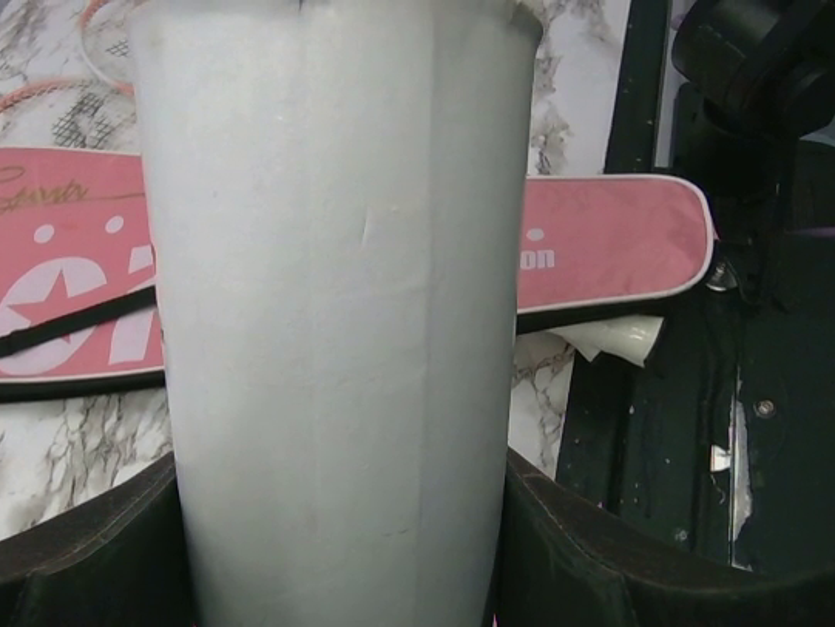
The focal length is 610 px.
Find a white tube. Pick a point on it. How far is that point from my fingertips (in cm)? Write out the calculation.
Where the fingertips would meet: pixel (348, 454), depth: about 14.9 cm
White tube: pixel (340, 309), depth: about 8.0 cm
Ahead = object depth - fingertip depth = 8.0 - 14.9 = -6.9 cm
Right of the fingertips: about 0.2 cm
Down from the fingertips: about -2.8 cm
Distance = sqrt(ahead^2 + right^2 + down^2) = sqrt((-6.9)^2 + 0.2^2 + (-2.8)^2) = 7.4 cm
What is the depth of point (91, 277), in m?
0.46
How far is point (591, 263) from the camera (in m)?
0.35
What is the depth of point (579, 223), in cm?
36.7
